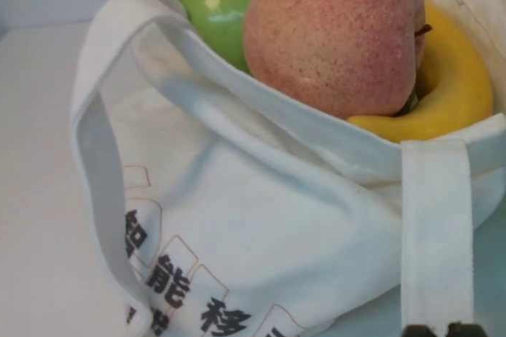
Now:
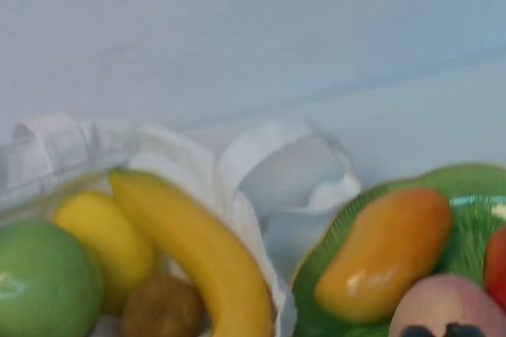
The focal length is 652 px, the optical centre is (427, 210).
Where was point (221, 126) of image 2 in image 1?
out of view
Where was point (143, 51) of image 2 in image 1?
out of view
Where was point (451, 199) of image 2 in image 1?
out of view
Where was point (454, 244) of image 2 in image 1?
out of view
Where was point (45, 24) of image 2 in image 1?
out of view
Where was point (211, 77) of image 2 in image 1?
out of view
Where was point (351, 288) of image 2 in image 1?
out of view
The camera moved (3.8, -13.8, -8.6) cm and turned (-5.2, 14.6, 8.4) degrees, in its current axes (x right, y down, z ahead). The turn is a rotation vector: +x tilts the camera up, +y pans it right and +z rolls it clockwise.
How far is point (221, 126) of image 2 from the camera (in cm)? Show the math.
In image 1: out of view, so can't triangulate
Depth ~ 57.5 cm
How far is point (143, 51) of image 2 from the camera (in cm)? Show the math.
In image 1: out of view, so can't triangulate
Depth ~ 50.8 cm
